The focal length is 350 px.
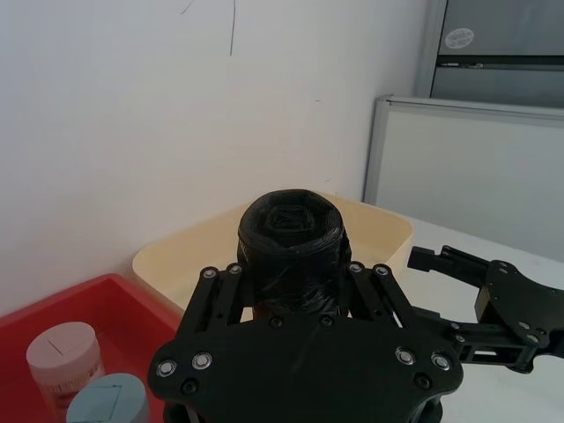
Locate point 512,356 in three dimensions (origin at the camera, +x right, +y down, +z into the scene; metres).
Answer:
(0.143, 0.089, 0.212)

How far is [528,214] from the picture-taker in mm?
769

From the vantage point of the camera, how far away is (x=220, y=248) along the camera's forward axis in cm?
55.5

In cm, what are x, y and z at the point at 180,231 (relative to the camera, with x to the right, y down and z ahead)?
(-14.4, 2.8, 49.3)

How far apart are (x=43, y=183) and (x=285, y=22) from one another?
0.39m

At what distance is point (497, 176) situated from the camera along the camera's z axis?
78.1 centimetres

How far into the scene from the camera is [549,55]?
0.92m

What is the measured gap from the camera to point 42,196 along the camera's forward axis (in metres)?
0.34

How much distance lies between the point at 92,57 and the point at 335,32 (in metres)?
0.43

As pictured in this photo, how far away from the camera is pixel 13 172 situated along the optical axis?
1.023 feet

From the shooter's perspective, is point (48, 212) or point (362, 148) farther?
point (362, 148)

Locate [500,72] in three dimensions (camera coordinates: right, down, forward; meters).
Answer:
(0.627, -0.399, 0.983)

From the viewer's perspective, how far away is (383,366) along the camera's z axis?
0.10 metres

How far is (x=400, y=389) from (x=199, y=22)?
0.42 m

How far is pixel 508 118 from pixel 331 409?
33.05 inches

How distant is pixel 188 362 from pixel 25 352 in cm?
34.1

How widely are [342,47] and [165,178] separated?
42.8cm

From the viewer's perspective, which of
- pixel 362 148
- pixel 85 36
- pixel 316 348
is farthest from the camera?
pixel 362 148

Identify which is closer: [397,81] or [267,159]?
[267,159]

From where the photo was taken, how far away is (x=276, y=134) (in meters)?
0.58

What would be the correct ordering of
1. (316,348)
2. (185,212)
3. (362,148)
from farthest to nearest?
(362,148), (185,212), (316,348)

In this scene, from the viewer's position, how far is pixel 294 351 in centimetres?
10.3

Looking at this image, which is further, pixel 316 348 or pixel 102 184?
pixel 102 184
